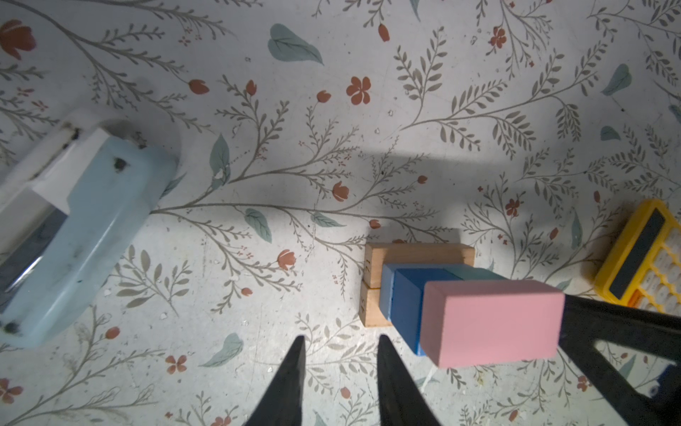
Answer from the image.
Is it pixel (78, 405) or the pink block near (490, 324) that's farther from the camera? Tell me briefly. Depth comparison of pixel (78, 405) and the pink block near (490, 324): the farther is pixel (78, 405).
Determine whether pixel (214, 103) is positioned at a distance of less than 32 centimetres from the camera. Yes.
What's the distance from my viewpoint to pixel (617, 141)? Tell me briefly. From the viewpoint of this photo, pixel (617, 141) is 19.9 centimetres away.
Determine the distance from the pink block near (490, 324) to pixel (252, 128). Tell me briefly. Measured in 3D, the distance from the pink block near (490, 324) to pixel (252, 128) is 15.1 centimetres.
